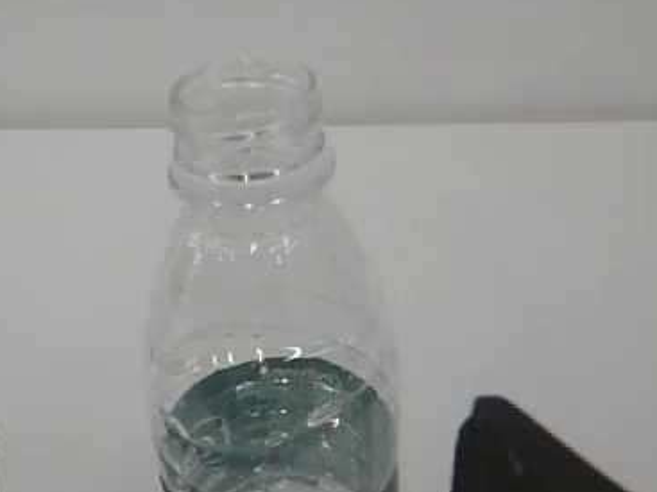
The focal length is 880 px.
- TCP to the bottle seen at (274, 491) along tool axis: 52 mm
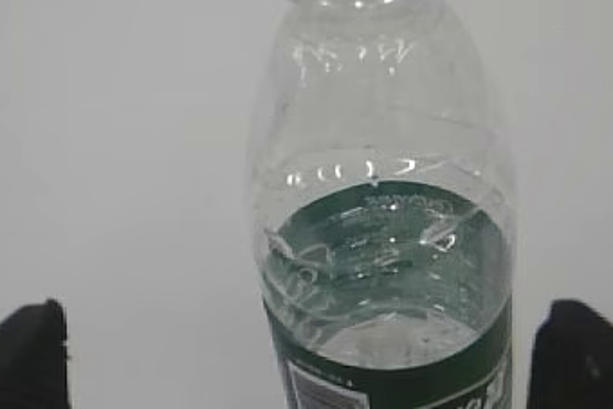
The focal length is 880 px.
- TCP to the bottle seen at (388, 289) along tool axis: 53 mm
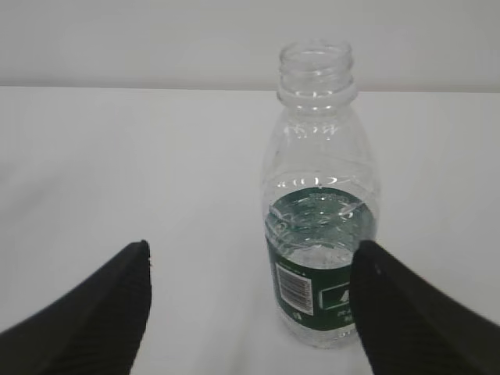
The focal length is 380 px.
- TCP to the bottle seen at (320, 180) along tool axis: 58 mm
